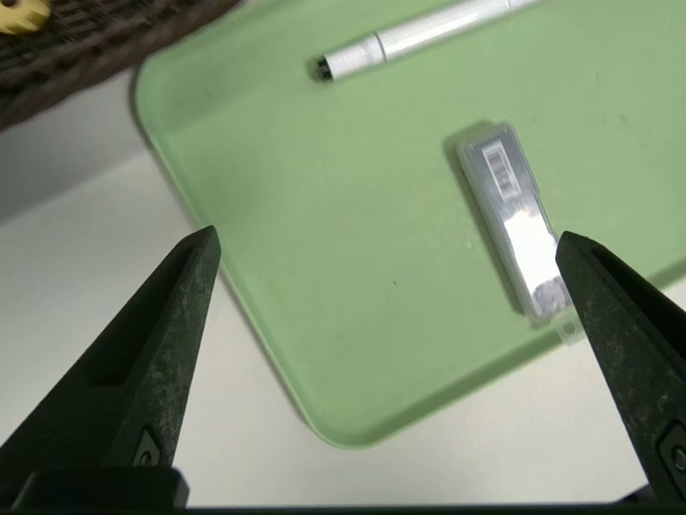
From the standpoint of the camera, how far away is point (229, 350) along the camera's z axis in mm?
288

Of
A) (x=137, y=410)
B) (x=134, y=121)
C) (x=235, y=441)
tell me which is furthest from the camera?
(x=235, y=441)

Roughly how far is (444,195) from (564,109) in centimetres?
9.5

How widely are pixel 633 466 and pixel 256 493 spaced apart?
269 millimetres

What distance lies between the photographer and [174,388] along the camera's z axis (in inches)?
3.59

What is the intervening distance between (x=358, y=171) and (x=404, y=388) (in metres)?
0.142

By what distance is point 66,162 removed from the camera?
267mm

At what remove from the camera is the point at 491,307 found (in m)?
0.299

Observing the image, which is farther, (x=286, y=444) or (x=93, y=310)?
(x=286, y=444)

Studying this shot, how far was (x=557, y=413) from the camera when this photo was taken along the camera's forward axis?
0.314m

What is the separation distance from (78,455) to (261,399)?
239 millimetres

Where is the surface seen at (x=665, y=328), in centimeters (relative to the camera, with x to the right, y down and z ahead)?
(6.3, 1.4, 8.7)

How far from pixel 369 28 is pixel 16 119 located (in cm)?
19.9

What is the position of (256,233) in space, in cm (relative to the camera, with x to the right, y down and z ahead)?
(-5.2, -1.4, 28.0)

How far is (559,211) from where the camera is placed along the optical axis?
0.296 metres

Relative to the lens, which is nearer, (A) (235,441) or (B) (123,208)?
(B) (123,208)

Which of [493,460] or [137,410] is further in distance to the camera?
[493,460]

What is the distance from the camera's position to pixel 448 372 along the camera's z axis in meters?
0.302

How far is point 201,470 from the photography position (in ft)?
0.970

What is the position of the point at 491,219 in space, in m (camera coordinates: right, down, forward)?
(0.092, -0.023, 0.280)

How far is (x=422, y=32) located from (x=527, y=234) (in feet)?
0.441

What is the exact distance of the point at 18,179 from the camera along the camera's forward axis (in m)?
0.266

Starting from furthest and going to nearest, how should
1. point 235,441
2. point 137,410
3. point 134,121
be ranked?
point 235,441 > point 134,121 > point 137,410
